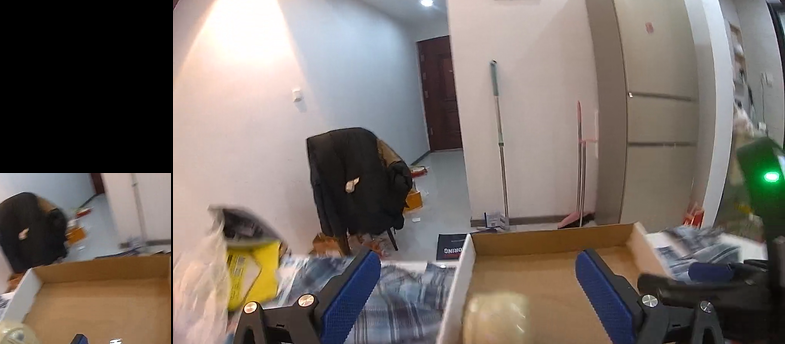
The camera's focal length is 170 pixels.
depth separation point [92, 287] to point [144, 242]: 1.29 meters.
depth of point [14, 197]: 1.29 meters.
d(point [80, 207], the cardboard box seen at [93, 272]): 3.56 meters.
